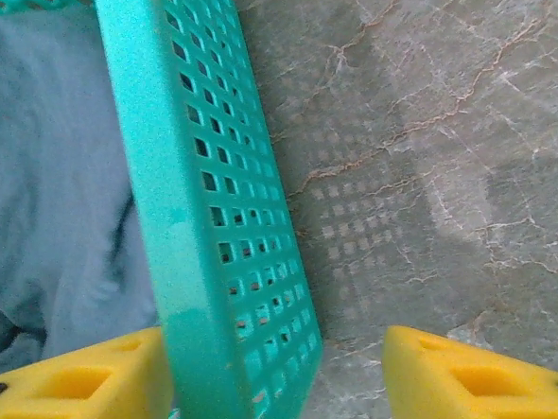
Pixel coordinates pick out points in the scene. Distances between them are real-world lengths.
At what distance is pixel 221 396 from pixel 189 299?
0.065 feet

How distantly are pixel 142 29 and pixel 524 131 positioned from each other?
0.408ft

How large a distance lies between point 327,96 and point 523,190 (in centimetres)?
8.6

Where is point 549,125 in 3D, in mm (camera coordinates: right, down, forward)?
(90, -28, 122)

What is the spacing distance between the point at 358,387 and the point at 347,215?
7.6 cm

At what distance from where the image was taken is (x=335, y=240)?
16.6cm

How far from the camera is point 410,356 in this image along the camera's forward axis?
3.02 inches

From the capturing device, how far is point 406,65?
14.6 centimetres

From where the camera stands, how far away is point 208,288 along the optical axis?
0.248 feet

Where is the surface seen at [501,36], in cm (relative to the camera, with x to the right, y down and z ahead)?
(7.8, -6.1, 12.8)

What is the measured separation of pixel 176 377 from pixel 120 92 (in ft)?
0.190

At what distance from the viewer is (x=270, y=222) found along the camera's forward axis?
0.446 feet

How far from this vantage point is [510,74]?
0.418 ft

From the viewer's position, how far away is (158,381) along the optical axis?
3.22 inches

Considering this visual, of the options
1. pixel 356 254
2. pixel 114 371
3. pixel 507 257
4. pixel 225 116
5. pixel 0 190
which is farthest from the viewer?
pixel 0 190

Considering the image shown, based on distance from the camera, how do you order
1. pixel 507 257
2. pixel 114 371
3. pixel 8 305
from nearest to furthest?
pixel 114 371, pixel 507 257, pixel 8 305

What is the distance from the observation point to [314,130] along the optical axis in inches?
6.67

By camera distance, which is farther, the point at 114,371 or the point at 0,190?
the point at 0,190

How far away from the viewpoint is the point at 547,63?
0.399 feet

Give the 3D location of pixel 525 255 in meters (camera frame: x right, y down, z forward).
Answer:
(0.086, 0.016, 0.128)

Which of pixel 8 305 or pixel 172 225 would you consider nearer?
pixel 172 225

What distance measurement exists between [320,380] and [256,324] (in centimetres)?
9.5

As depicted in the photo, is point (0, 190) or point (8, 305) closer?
point (0, 190)
